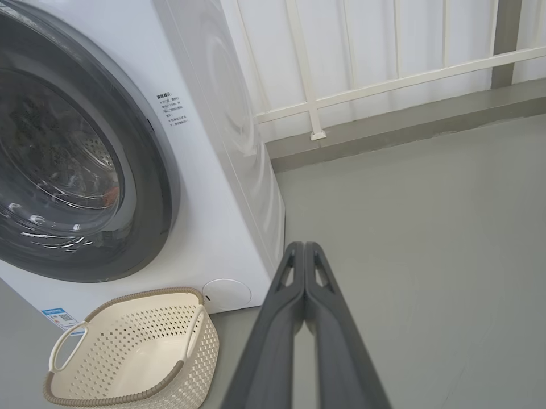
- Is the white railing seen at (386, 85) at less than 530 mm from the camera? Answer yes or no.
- No
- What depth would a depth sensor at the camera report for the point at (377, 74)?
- Approx. 1097 mm
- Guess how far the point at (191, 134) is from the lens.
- Approx. 417 mm
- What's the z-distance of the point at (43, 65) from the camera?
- Approx. 360 mm
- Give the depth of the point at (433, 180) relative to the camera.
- Approx. 849 mm
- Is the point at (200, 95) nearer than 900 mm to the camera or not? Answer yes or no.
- Yes
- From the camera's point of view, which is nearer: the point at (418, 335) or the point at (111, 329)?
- The point at (418, 335)
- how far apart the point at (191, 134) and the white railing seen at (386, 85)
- Approx. 959 mm
